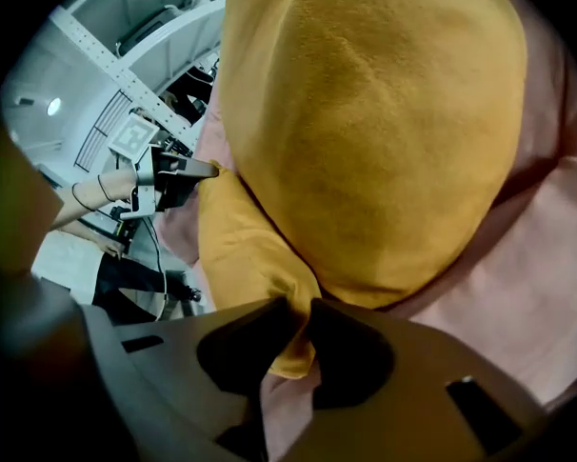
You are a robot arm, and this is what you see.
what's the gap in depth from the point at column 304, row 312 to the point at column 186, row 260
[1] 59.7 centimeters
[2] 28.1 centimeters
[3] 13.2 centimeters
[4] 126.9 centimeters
[2]
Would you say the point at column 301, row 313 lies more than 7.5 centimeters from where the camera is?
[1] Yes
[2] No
[1]
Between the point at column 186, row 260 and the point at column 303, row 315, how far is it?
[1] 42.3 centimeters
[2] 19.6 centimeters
[1]
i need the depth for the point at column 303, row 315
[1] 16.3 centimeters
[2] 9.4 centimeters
[2]
